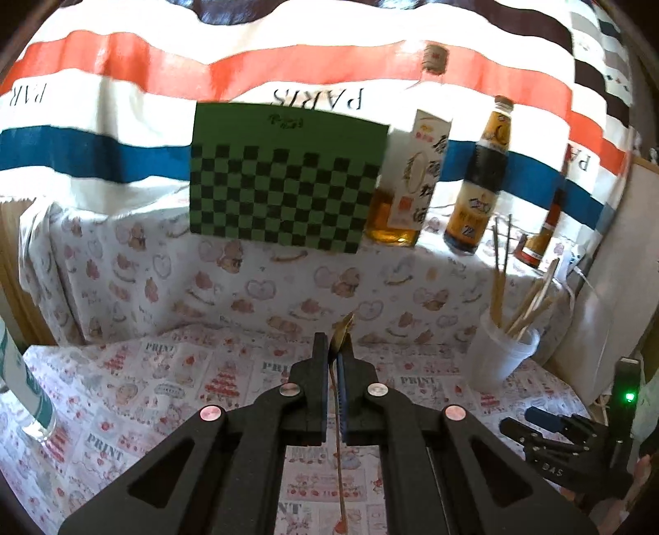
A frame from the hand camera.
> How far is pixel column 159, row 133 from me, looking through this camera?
212 mm.
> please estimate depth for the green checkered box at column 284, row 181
209 mm.
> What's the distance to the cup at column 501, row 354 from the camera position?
252 mm.
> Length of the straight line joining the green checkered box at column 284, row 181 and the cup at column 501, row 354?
316 mm.
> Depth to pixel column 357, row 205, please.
226 mm.
